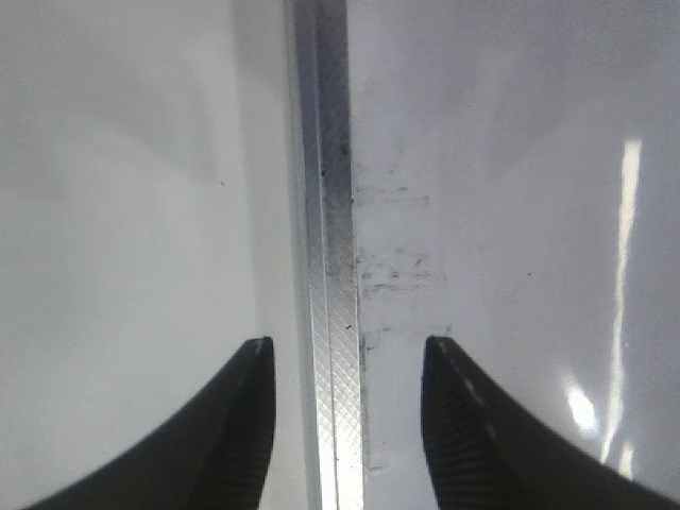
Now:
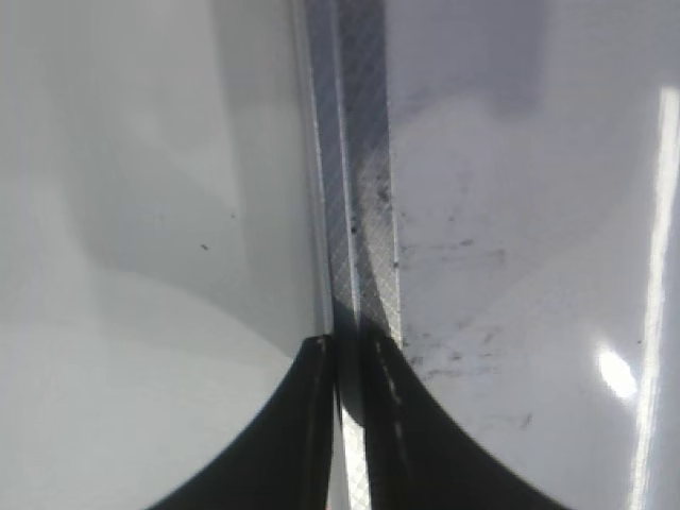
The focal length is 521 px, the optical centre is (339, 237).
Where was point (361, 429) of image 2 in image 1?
[323, 325]
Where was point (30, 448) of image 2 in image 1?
[76, 327]
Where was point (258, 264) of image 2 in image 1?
[255, 198]
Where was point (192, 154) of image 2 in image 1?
[214, 115]
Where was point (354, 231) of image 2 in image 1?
[323, 174]
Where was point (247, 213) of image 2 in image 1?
[249, 160]
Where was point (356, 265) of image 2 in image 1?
[324, 198]
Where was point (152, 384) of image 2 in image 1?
[172, 283]
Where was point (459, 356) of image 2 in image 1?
[397, 275]
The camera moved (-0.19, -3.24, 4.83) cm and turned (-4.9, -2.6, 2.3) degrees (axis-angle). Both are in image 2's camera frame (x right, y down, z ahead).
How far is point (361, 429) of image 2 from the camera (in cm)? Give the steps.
Same point in image 1: (323, 325)
Lens distortion: small
With the camera's turn undone = (323, 325) rotated by (4.9, 2.6, -2.3) degrees = (349, 280)
Disparity in y = 280 - 429 = -149 px
Pixels from centre = 280 - 237 = 43 px
Depth = (focal length * move down - pixels from centre * move ahead) / disparity = (521 * (-3.24) - 43 * 4.83) / (-149) = (-1688.04 - 207.69) / (-149) = -1895.73 / (-149) = 12.7 cm
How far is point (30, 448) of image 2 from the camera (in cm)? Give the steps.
Same point in image 1: (76, 327)
Lens distortion: small
With the camera's turn undone = (76, 327) rotated by (4.9, 2.6, -2.3) degrees = (111, 290)
Disparity in y = 290 - 448 = -158 px
Pixels from centre = 290 - 237 = 53 px
Depth = (focal length * move down - pixels from centre * move ahead) / disparity = (521 * (-3.24) - 53 * 4.83) / (-158) = (-1688.04 - 255.99) / (-158) = -1944.03 / (-158) = 12.3 cm
